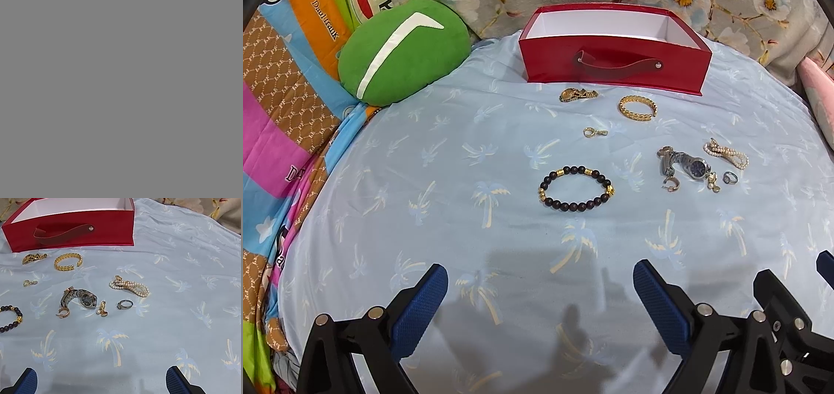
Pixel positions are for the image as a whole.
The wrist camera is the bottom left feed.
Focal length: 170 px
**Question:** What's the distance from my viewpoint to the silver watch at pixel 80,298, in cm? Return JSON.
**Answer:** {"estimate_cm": 26.5}

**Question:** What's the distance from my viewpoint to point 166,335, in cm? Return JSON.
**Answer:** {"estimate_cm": 22.7}

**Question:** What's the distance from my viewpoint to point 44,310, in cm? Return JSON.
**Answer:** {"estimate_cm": 24.8}

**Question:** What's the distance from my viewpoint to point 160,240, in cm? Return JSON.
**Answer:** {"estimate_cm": 44.8}

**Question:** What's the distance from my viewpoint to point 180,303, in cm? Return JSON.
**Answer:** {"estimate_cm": 27.7}

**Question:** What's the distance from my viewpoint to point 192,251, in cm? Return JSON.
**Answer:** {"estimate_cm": 42.5}

